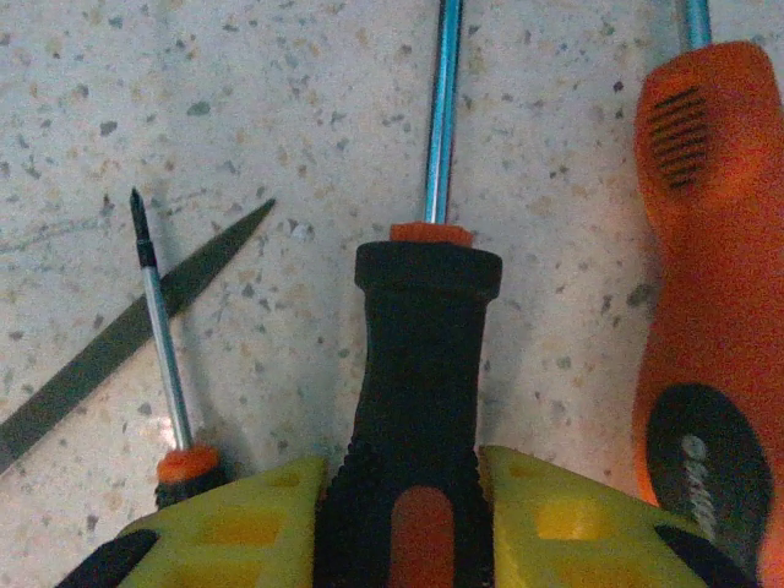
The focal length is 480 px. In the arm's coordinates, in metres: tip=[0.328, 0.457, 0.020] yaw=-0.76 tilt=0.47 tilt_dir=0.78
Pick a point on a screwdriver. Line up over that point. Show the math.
Screwdriver: at (189, 471)
Going straight down, the gripper lands at: (400, 476)
Offset right in the image ≈ -0.038 m
Offset up in the image ≈ 0.004 m
Image right, in the arm's axes = (cos(yaw), sin(yaw)) = (cos(-0.76), sin(-0.76)) = (0.725, -0.689)
Image up, in the arm's axes = (-sin(yaw), cos(yaw)) = (0.689, 0.725)
Move = offset right × image right + offset up × image up = -0.038 × (0.725, -0.689) + 0.004 × (0.689, 0.725) = (-0.025, 0.029) m
Goal = tip + move = (0.328, 0.457) + (-0.025, 0.029) = (0.303, 0.486) m
Length of the move = √((-0.025)² + 0.029²) = 0.038 m
Already lined up (within 0.02 m)? 0.038 ≥ 0.02, so no
